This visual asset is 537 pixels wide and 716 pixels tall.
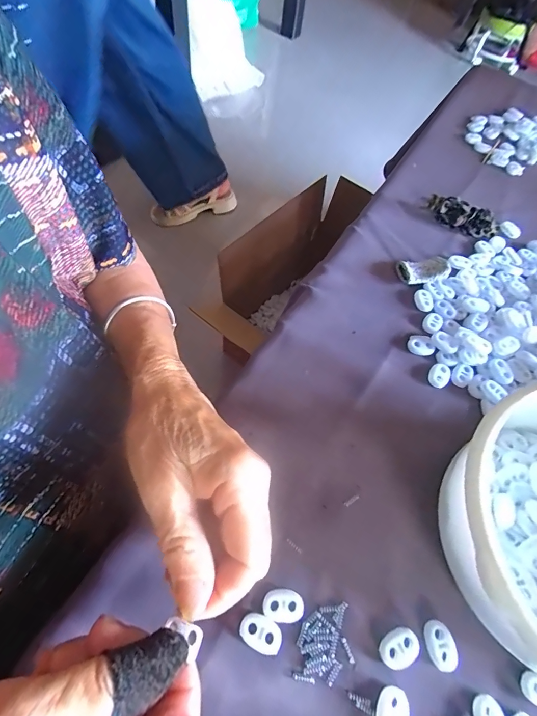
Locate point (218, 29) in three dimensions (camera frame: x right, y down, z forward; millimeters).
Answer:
(-196, -1295, 1429)

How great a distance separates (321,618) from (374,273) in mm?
279

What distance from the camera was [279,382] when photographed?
0.916ft

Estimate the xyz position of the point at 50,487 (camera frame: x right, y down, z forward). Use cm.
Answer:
(-13.8, 8.2, 22.9)

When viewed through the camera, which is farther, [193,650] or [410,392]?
[410,392]

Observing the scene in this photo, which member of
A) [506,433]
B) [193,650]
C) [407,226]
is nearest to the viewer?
[193,650]

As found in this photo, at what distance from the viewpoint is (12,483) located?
0.672 feet

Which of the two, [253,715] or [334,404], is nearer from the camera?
[253,715]

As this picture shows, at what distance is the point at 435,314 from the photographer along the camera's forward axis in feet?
1.054

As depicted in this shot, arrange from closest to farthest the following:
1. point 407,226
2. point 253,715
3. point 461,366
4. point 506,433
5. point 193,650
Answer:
point 193,650
point 253,715
point 506,433
point 461,366
point 407,226

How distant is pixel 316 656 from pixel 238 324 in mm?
557

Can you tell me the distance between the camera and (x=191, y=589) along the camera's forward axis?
0.154 metres

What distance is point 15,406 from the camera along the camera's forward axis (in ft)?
0.604

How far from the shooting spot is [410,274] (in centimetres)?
33.6

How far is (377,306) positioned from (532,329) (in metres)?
0.126

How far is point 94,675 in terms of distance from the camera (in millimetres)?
129

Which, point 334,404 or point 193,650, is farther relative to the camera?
point 334,404

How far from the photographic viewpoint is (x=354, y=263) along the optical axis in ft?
1.145

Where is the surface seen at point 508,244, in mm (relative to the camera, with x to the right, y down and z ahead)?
(248, -117, 374)

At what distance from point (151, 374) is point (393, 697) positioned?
21.5 centimetres

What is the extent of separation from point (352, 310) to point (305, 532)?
0.184m

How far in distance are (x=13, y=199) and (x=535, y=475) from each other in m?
0.338

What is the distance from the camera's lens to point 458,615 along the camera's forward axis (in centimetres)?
21.1
